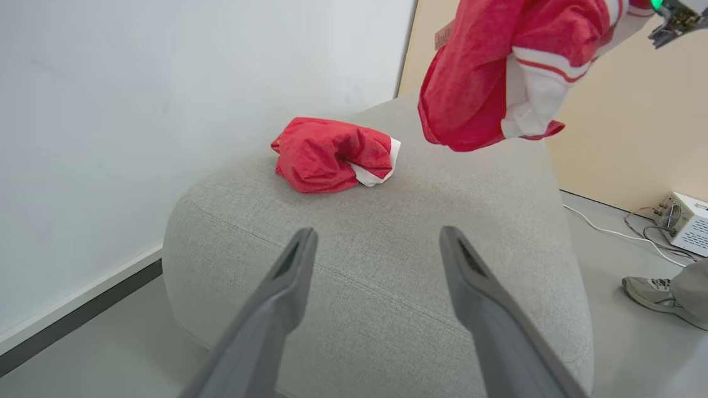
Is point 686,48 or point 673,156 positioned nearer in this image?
point 686,48

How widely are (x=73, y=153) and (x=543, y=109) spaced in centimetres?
62.1

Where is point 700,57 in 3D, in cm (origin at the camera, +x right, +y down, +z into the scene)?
(138.0, -56.8, 108.3)

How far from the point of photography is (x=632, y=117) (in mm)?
1283

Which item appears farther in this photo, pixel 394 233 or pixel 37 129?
pixel 37 129

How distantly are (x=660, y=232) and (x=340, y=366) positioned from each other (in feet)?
6.01

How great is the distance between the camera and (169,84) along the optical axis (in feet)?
1.86

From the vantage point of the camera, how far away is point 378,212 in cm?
38.0

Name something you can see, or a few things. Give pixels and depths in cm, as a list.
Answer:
- white box [699, 224]: 120.3 cm

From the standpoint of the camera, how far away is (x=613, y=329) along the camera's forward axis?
83.2 centimetres

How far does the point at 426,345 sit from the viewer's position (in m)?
0.29

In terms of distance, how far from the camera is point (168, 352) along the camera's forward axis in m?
0.54

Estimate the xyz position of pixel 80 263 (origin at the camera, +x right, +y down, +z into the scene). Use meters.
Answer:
(-0.472, 0.111, 0.531)

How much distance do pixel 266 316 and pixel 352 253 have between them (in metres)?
0.26

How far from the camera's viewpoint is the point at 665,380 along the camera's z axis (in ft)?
2.28

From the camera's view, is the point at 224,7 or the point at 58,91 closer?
the point at 58,91

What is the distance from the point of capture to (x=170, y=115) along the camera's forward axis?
592 millimetres

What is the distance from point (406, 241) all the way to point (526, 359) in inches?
11.42
